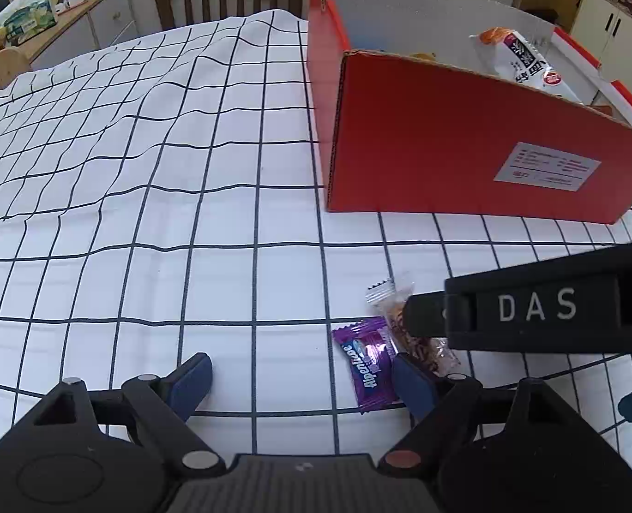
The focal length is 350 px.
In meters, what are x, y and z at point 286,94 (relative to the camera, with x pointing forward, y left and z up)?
(0.282, 0.025, 0.143)

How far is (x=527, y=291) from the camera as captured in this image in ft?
0.218

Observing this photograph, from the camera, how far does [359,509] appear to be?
4.5cm

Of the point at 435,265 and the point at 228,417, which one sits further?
the point at 435,265

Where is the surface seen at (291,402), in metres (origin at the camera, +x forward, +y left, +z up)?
(0.151, 0.011, -0.068)

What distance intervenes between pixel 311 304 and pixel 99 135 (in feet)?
0.795

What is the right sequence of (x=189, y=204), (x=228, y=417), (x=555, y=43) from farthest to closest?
(x=555, y=43)
(x=189, y=204)
(x=228, y=417)

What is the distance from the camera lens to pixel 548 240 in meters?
0.214

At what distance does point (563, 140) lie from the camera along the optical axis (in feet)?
0.493

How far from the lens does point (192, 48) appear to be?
335 millimetres

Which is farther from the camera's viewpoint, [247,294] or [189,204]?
[189,204]

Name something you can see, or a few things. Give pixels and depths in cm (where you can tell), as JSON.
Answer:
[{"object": "purple candy", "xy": [368, 365], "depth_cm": 15.6}, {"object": "red box", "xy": [467, 152], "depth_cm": 16.7}, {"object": "clear-wrapped brown candy", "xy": [398, 310]}, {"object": "checked desk", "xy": [121, 226], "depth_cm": 19.6}]

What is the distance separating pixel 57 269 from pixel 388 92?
0.717 feet

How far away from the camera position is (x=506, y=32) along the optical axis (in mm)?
227

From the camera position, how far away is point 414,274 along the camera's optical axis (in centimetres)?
19.2

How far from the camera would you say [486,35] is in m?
0.247

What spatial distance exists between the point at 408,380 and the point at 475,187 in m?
0.132

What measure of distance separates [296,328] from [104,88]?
0.338m
